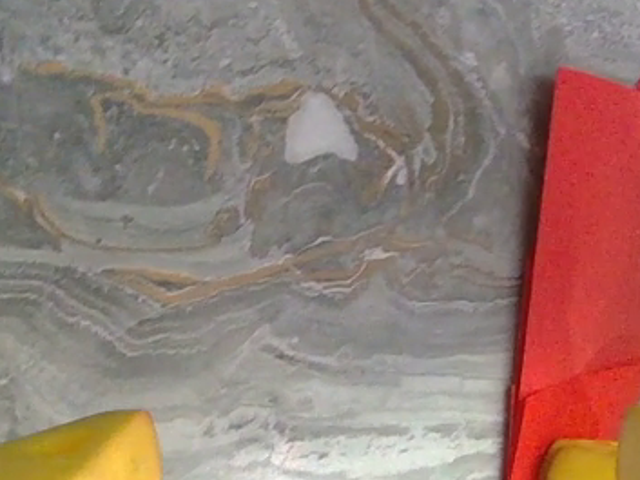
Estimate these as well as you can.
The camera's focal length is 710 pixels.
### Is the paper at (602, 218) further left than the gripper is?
No.

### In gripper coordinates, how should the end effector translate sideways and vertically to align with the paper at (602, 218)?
Right by 3.0 inches and down by 1.9 inches.

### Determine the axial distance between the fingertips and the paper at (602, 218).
Approximately 5.9 inches.

